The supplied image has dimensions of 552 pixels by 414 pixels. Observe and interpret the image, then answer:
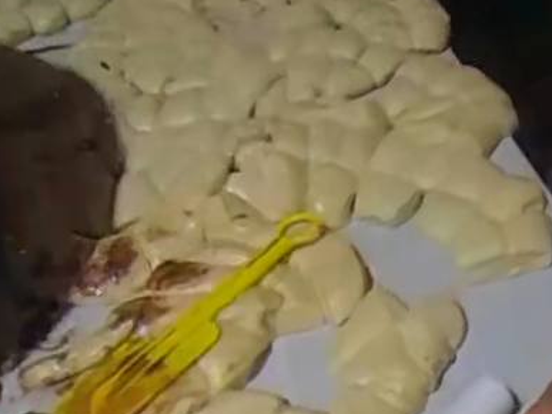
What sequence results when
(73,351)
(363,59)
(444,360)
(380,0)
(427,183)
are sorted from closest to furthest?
(444,360), (73,351), (427,183), (363,59), (380,0)

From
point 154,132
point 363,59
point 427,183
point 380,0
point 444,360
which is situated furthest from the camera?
point 380,0

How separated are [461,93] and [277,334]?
26.0 centimetres

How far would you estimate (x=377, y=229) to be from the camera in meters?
0.517

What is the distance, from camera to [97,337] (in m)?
0.472

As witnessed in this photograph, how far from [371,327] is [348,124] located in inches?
8.06

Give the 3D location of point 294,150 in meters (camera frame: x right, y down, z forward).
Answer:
(0.014, -0.039, 0.566)

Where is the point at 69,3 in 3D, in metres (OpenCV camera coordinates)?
(-0.187, -0.186, 0.777)

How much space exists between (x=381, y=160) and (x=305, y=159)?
0.174 ft

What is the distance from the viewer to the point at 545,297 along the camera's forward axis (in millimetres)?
469

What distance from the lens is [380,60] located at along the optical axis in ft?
2.212

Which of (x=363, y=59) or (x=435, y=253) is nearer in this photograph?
(x=435, y=253)

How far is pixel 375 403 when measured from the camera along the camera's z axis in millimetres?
398

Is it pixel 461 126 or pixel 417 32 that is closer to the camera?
pixel 461 126

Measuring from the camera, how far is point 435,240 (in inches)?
19.87

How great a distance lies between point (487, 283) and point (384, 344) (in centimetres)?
8.6

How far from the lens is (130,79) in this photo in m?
0.656

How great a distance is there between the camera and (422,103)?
61.5cm

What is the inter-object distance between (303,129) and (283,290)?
0.158 metres

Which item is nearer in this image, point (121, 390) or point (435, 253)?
point (121, 390)

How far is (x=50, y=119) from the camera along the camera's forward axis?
57.4 centimetres

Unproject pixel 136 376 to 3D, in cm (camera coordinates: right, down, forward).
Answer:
(-7.5, 9.2, 44.1)

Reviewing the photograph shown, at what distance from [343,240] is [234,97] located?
0.651ft
